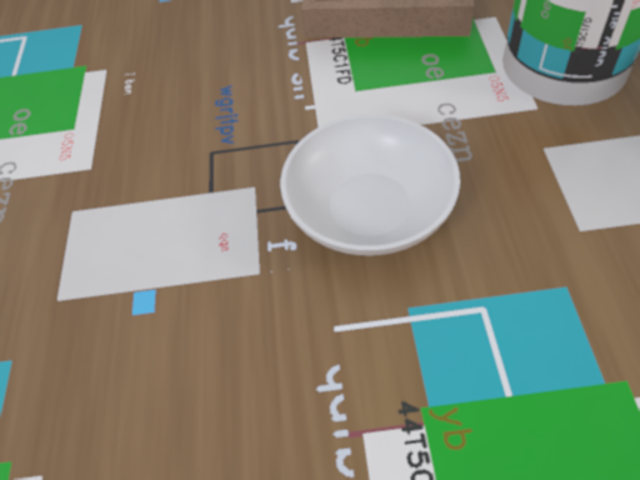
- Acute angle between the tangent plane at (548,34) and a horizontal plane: 90°
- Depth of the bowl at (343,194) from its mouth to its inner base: 20 millimeters
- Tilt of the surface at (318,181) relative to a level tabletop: 33°
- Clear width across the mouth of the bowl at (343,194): 76 millimeters
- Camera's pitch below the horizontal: 55°
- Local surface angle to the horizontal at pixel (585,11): 90°
